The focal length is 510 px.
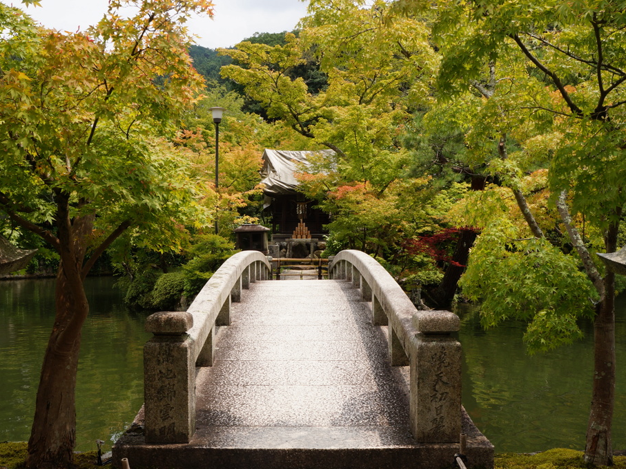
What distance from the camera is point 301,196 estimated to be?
88.8 ft

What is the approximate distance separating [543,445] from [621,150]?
6256mm

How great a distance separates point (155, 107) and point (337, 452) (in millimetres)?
3910

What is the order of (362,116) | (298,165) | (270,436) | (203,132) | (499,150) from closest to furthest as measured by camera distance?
(270,436), (499,150), (362,116), (298,165), (203,132)

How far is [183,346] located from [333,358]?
2.50 metres

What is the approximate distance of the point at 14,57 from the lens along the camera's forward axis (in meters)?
6.88

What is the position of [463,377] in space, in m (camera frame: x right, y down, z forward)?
(3.81, 3.63, 13.04)

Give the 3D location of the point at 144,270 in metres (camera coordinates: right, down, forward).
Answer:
(-7.91, 1.70, 23.65)

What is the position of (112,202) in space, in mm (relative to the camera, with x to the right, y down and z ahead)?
(-2096, -335, 5244)

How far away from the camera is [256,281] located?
12.2 metres

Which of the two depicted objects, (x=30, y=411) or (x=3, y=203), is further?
(x=30, y=411)

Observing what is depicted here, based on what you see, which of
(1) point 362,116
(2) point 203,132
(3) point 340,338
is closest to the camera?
(3) point 340,338

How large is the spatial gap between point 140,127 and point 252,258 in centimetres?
493

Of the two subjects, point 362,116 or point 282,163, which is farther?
point 282,163

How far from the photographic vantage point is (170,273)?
21.4 metres

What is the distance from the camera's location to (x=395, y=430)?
14.8 feet

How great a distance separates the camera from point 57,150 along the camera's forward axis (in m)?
5.30

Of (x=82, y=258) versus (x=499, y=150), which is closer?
(x=82, y=258)

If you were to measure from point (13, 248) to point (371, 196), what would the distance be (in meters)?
13.8

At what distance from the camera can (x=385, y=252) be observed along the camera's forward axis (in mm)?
20290

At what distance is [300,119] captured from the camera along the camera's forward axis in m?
28.9

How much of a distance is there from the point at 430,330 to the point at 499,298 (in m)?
3.54

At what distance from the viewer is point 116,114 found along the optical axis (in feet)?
18.1
